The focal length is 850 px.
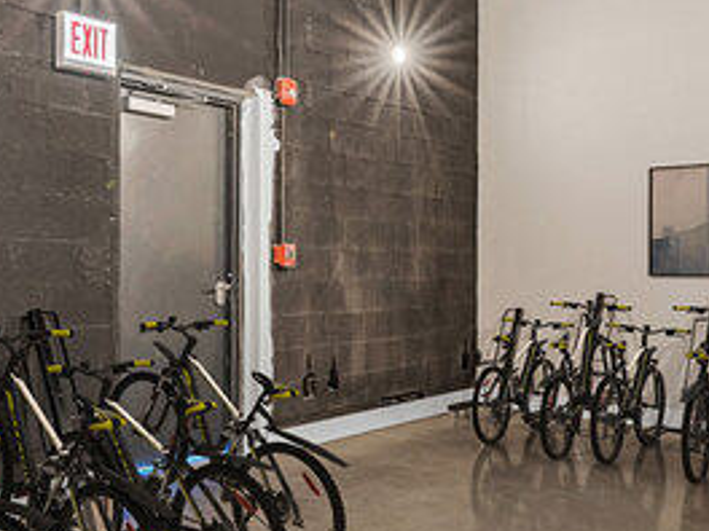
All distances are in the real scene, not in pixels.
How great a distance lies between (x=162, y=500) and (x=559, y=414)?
11.3 feet

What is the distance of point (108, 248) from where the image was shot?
4.28m

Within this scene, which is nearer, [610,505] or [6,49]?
[6,49]

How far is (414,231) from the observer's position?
670 cm

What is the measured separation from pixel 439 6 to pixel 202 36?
268 centimetres

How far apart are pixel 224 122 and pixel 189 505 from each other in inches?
116

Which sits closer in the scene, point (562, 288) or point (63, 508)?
point (63, 508)

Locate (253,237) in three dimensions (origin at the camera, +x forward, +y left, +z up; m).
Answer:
(5.28, 0.64, 0.17)

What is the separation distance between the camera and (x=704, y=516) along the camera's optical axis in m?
4.33

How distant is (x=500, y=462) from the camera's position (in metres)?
5.35

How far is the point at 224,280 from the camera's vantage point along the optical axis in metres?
5.18

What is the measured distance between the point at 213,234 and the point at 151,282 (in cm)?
60

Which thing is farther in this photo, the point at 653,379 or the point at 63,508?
the point at 653,379

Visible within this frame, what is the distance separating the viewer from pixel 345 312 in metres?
5.96

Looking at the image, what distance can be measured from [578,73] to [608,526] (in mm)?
3936

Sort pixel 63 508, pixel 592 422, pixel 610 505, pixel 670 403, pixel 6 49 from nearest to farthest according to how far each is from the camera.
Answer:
pixel 63 508 → pixel 6 49 → pixel 610 505 → pixel 592 422 → pixel 670 403

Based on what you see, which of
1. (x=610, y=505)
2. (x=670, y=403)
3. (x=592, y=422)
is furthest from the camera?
(x=670, y=403)

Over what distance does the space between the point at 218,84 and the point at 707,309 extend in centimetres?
354

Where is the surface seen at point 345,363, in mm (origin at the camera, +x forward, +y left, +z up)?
(5960, 91, -683)

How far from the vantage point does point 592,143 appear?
22.6 feet

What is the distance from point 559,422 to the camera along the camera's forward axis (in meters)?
5.85

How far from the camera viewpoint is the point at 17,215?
3.81 metres

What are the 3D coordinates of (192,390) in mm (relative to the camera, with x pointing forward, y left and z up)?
(3333, 654, -500)
